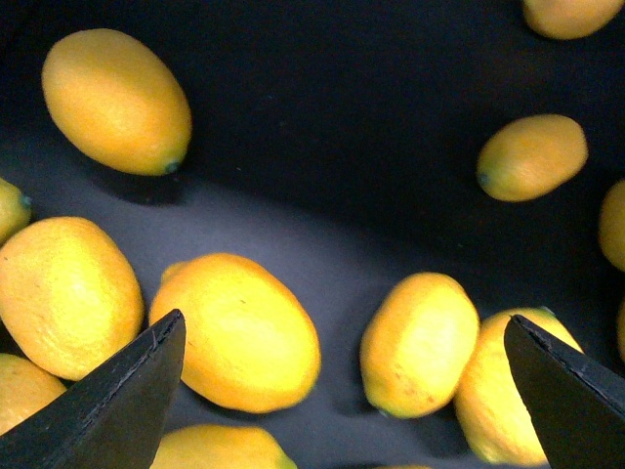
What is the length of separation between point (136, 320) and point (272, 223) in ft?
0.319

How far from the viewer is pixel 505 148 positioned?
0.849 feet

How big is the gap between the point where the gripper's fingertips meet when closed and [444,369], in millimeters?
113

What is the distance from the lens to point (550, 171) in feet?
0.833

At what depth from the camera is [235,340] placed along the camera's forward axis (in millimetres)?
164

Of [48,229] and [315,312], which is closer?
[48,229]

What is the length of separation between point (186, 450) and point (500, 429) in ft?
0.480

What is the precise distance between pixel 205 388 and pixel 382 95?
0.240 metres

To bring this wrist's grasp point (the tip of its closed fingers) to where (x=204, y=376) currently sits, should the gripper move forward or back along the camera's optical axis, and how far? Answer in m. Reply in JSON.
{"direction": "forward", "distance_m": 0.066}

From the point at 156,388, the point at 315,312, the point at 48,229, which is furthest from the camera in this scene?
the point at 315,312

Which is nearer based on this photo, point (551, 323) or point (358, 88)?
point (551, 323)

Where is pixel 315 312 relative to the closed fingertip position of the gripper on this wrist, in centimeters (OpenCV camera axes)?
(-0.6, 2.1, 13.0)

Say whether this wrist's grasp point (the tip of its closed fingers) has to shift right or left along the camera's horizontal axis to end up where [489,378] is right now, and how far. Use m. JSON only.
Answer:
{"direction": "right", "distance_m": 0.081}

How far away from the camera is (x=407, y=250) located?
25.9 cm

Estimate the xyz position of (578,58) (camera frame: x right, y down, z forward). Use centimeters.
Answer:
(25.0, -17.1, 36.3)

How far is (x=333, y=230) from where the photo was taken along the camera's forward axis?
0.826 ft

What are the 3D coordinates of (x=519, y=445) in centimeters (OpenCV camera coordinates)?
(9.9, 9.9, 18.5)

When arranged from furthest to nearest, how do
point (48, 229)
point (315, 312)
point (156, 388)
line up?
1. point (315, 312)
2. point (48, 229)
3. point (156, 388)

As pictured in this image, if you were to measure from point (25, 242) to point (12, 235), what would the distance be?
0.086 feet

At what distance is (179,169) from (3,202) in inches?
3.57

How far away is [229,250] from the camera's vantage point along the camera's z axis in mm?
233

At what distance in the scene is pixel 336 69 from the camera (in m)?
0.297

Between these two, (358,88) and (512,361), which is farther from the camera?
(358,88)

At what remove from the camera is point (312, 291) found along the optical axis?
234 mm

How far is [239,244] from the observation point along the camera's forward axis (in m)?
0.235

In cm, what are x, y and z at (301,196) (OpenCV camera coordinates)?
(-0.7, -2.8, 25.5)

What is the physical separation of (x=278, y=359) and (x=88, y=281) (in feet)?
0.296
